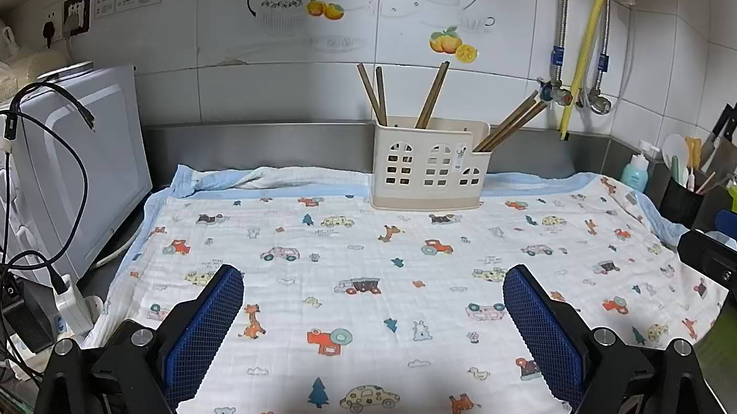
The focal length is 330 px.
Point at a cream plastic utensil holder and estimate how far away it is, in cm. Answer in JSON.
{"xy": [428, 169], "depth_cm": 50.8}
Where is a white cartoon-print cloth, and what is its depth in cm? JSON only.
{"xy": [373, 342], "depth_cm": 29.9}
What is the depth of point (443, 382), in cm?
25.6
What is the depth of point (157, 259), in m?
0.363
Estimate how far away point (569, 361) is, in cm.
6.0
